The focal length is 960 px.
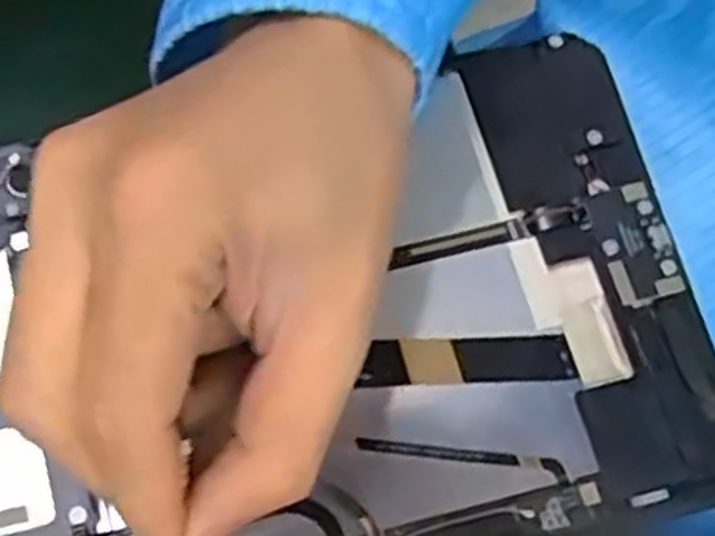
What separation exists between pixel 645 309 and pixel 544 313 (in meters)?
0.031

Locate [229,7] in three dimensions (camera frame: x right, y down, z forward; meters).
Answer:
(-0.032, -0.065, 0.241)

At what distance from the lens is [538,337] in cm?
28.9

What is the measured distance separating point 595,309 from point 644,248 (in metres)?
0.025

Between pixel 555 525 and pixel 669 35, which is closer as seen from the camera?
pixel 555 525

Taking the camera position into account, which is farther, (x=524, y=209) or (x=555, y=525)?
(x=524, y=209)

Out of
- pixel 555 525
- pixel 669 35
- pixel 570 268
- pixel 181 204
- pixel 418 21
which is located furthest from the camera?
pixel 669 35

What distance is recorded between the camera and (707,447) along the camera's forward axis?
28.4 centimetres

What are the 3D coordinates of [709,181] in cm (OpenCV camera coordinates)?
(12.9, -3.1, 36.3)

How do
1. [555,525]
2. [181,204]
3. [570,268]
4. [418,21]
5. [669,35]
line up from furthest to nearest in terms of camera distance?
[669,35], [570,268], [555,525], [418,21], [181,204]

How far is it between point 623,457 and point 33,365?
0.560 feet

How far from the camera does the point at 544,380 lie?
284 millimetres

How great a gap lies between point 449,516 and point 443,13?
5.35 inches

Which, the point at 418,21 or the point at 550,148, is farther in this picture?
the point at 550,148

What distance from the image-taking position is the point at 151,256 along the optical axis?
0.603 ft

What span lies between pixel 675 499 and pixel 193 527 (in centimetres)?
14.7

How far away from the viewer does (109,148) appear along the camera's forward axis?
0.191 m

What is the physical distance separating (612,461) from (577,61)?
12.9 cm

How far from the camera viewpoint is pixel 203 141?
0.615 ft

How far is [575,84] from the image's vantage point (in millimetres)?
316

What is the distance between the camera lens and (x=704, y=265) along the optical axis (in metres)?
0.369

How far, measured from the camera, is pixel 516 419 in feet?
0.918

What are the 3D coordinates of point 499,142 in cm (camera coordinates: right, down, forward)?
(4.4, -3.9, 30.9)
